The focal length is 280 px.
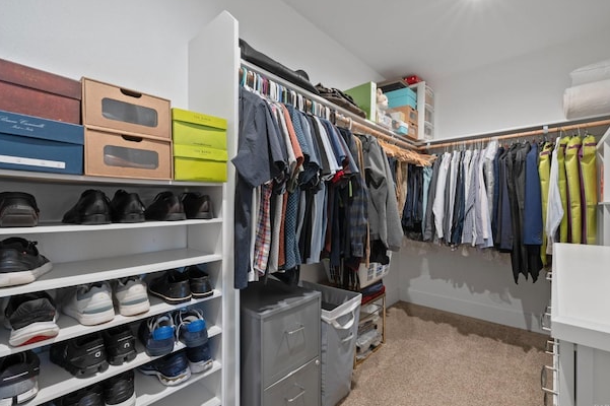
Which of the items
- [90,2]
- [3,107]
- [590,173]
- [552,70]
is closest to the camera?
[3,107]

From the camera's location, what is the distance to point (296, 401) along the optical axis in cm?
136

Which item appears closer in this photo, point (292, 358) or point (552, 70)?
point (292, 358)

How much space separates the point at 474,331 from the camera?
8.27ft

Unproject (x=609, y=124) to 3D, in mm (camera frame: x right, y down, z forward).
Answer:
(2119, -546, 1959)

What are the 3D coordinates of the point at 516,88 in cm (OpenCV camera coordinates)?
(193, -104, 258)

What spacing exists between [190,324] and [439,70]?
306 centimetres

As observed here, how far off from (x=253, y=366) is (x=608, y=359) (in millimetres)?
1148

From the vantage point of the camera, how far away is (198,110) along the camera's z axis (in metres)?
1.38

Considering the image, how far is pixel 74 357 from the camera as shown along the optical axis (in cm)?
89

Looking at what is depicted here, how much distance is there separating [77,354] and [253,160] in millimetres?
862

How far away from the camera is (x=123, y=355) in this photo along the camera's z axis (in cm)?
98

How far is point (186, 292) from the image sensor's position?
111 centimetres

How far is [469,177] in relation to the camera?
7.75 ft

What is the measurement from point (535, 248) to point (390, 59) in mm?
1983

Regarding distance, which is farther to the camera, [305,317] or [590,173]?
[590,173]

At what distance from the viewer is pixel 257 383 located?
1.22 metres

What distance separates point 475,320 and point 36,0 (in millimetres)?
3707

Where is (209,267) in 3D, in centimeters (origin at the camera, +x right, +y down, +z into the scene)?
(-44, 30, 128)

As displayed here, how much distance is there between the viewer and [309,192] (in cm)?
135

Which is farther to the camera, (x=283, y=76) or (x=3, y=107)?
(x=283, y=76)

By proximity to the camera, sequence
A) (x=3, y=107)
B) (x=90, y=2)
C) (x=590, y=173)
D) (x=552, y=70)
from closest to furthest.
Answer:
(x=3, y=107)
(x=90, y=2)
(x=590, y=173)
(x=552, y=70)

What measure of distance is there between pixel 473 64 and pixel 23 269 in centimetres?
342
